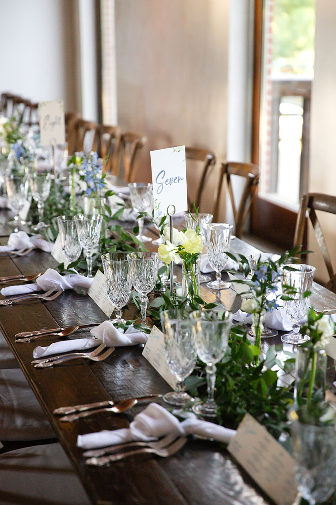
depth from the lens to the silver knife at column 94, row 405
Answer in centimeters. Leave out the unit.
164.4
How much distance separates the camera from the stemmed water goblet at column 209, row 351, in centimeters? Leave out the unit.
157.6
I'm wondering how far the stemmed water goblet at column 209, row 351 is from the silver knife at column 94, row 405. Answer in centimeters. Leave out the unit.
24.3
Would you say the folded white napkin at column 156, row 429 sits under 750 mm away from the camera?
nope
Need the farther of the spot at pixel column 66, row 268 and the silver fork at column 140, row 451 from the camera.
spot at pixel column 66, row 268
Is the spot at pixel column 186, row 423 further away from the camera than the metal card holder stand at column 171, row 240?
nope
